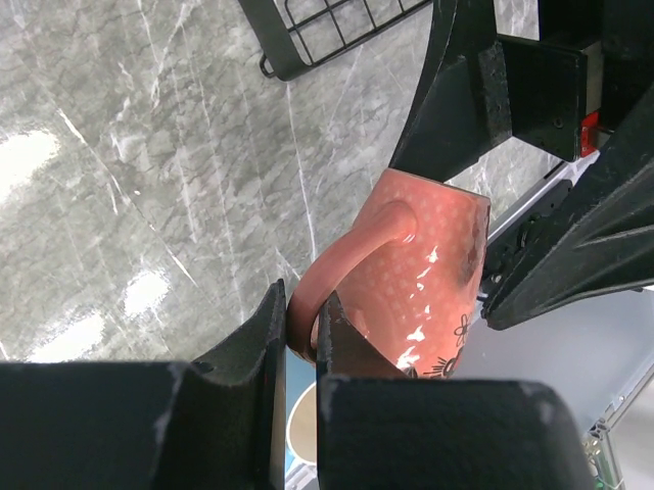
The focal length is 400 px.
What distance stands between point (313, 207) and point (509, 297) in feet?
0.90

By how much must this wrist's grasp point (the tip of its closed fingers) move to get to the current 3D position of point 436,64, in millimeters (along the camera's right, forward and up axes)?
(53, 17, 94)

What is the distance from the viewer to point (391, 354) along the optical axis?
149mm

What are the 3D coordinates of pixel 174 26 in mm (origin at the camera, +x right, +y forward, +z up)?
(-114, 299, 168)

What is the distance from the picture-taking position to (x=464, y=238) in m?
0.15

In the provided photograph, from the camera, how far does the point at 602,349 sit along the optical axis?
0.70 metres

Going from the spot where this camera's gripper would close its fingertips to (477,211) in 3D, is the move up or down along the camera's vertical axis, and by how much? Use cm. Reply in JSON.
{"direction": "up", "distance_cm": 3.1}

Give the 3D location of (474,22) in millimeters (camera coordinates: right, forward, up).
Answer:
(60, 160, 91)

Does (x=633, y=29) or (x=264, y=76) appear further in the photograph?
(x=264, y=76)

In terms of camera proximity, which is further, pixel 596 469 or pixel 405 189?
pixel 596 469

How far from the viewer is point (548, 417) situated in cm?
3.2

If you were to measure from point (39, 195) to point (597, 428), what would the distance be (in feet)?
3.03

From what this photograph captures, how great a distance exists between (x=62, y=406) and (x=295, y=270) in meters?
0.35

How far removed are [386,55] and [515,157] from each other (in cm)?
22.6

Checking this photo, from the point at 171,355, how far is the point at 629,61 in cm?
35.6

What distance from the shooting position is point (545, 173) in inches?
21.10

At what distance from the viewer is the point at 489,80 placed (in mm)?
176

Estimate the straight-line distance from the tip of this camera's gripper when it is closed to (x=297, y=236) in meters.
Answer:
0.23

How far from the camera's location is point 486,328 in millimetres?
537

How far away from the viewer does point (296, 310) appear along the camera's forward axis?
0.12 metres

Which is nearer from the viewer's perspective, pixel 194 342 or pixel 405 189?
pixel 405 189

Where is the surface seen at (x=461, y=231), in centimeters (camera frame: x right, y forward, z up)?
(5.0, 14.8, 0.6)

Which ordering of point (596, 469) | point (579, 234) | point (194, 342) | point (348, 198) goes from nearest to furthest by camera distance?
1. point (579, 234)
2. point (194, 342)
3. point (348, 198)
4. point (596, 469)

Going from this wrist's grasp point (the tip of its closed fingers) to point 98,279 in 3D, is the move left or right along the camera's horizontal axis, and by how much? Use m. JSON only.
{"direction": "left", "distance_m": 0.171}

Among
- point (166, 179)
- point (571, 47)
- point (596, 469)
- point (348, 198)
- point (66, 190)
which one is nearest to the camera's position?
point (571, 47)

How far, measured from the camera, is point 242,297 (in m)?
0.37

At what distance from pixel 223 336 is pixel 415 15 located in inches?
14.30
